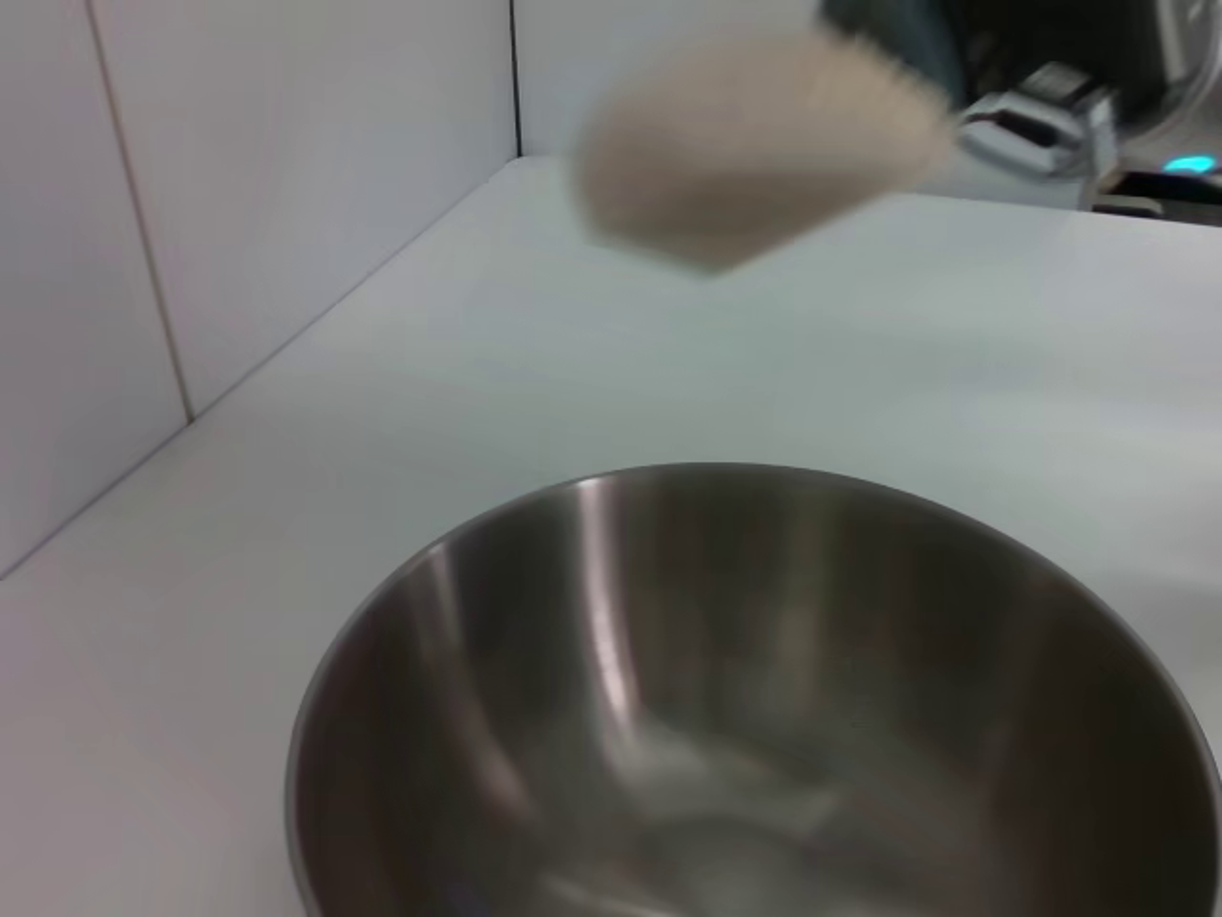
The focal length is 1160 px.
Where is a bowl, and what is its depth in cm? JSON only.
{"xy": [676, 688], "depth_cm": 39.2}
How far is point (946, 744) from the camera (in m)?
0.36
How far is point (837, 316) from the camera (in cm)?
65.3
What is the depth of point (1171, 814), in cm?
28.7
